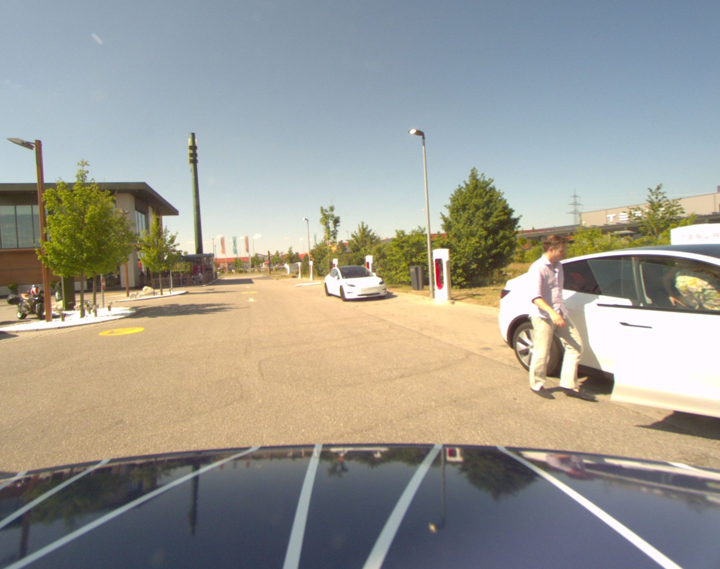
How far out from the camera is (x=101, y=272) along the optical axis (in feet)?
35.7

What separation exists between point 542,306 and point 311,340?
16.8 feet

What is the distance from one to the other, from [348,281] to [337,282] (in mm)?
725

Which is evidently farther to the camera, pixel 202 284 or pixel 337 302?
pixel 202 284

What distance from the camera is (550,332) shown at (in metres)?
4.09

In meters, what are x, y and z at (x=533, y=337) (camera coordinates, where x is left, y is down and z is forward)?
(-1.78, 0.54, 3.96)

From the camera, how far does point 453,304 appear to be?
12.3m

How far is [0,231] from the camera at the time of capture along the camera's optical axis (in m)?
26.1

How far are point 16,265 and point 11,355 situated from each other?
29.3 metres

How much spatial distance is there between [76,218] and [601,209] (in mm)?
84826

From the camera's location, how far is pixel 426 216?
12867 mm

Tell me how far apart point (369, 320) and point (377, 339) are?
270 centimetres

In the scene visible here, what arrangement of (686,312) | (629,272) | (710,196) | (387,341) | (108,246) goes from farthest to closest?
(710,196), (108,246), (387,341), (629,272), (686,312)

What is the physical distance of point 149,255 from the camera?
19.8 metres

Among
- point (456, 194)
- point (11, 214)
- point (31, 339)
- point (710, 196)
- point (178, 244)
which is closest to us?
point (31, 339)

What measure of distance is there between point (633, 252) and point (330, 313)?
8.12 meters

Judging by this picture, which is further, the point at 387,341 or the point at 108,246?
the point at 108,246

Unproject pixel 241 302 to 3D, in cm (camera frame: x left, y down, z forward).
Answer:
(564, 84, 1619)

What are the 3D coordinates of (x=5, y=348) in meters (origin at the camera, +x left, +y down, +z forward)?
(8.61, 1.58, 7.72)

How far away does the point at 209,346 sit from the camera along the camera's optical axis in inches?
294

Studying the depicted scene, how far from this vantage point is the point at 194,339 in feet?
26.8

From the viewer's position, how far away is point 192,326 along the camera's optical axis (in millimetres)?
9919

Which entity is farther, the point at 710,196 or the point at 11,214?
the point at 710,196
